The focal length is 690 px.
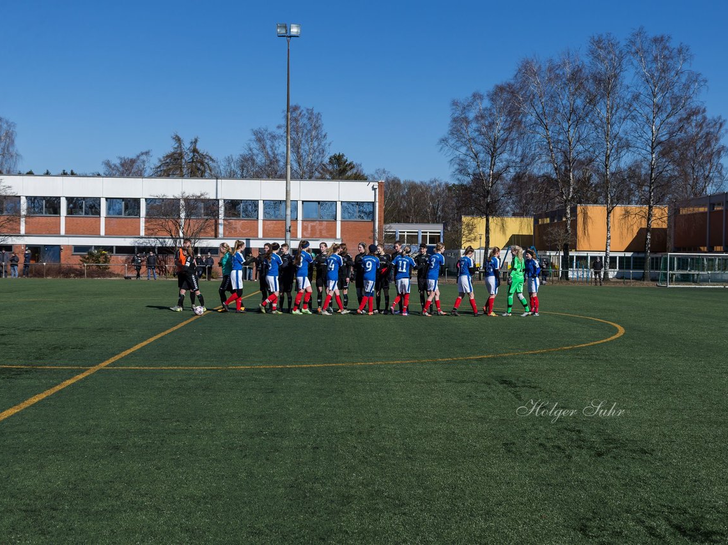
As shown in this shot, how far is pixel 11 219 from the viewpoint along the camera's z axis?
50660 mm

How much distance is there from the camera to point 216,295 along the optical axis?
25492 mm

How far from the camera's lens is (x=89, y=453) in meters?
5.25

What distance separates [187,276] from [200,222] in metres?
34.7

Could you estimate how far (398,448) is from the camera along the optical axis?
5.50 metres

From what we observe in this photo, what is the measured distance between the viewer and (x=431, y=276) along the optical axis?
17.5m

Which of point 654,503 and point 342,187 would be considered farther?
point 342,187

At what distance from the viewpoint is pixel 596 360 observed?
1016 cm

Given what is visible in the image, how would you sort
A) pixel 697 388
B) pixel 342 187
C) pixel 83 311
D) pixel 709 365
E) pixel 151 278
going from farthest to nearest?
1. pixel 342 187
2. pixel 151 278
3. pixel 83 311
4. pixel 709 365
5. pixel 697 388

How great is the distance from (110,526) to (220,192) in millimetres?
48981

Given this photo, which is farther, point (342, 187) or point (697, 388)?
point (342, 187)

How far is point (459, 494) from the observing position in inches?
177

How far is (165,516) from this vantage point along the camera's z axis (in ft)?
13.4

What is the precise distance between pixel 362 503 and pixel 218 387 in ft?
12.8

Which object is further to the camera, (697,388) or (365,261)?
(365,261)

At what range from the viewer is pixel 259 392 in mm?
7595

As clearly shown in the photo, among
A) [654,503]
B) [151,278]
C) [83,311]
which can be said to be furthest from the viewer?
[151,278]

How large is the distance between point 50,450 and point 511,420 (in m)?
3.95

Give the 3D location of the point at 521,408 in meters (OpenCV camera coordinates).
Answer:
(1.57, 1.36, 6.92)

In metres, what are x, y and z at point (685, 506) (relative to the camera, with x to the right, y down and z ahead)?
(2.01, 1.46, 4.31)

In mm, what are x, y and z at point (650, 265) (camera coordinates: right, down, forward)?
(21966, -513, 52845)

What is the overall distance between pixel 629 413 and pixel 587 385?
137cm

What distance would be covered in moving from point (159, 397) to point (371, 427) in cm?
248
